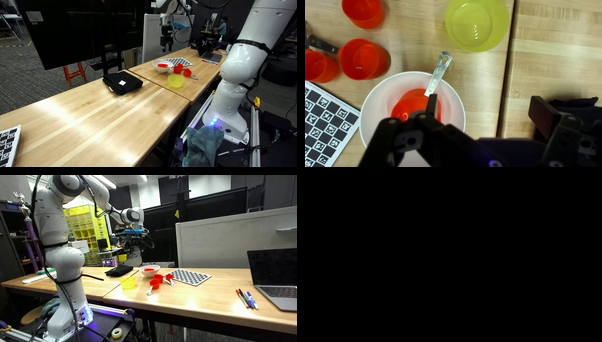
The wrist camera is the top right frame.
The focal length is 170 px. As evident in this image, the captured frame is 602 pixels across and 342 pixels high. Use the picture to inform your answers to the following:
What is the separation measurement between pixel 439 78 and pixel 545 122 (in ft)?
0.586

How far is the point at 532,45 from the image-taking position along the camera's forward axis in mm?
378

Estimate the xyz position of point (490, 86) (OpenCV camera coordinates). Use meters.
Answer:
(0.080, 0.007, 0.376)

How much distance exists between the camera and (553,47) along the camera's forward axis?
0.385 metres

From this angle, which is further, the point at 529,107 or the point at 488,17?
the point at 488,17

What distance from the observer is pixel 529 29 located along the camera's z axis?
14.69 inches

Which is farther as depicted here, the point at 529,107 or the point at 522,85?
the point at 522,85

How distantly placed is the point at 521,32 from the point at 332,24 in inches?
14.94

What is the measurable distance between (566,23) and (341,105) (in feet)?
1.670

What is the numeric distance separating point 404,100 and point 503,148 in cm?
22.7

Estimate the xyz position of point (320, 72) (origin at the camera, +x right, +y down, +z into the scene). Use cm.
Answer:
(-25.4, -2.2, 32.3)

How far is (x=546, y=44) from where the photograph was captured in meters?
0.382

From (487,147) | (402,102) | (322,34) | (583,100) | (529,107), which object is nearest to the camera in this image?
(487,147)

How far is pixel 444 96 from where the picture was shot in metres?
0.321

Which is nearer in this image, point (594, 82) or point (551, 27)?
point (551, 27)

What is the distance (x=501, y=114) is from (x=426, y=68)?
20.1 cm

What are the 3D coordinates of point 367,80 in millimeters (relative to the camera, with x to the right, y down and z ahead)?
(-174, -7, 341)

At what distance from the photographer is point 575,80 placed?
0.400 metres

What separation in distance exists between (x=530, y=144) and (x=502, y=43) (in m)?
0.308

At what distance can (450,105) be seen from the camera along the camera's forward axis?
0.321 metres

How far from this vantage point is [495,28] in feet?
1.159

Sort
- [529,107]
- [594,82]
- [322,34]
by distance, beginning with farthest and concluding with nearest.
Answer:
[594,82]
[322,34]
[529,107]

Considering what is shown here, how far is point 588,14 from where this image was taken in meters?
0.387
